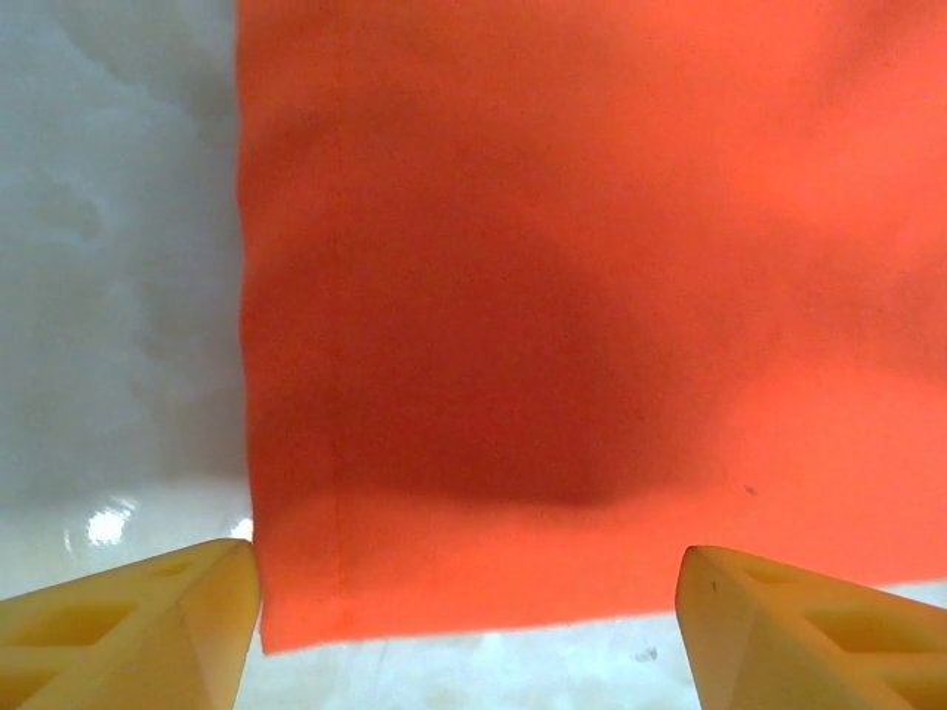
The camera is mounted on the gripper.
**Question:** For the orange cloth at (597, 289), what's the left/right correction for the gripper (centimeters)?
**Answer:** right by 2.6

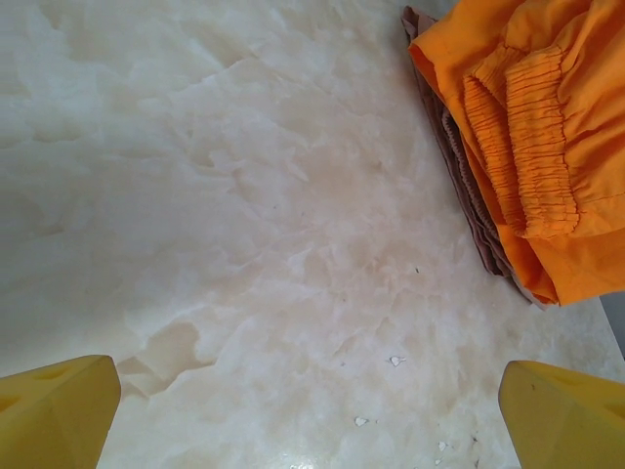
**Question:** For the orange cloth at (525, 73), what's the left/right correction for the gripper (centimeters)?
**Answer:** right by 17.4

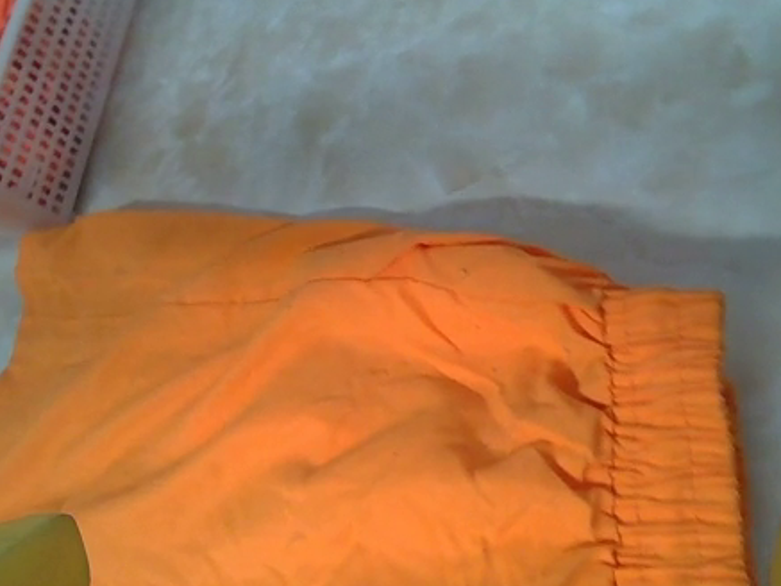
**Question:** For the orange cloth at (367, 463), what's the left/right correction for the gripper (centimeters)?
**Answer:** left by 2.3

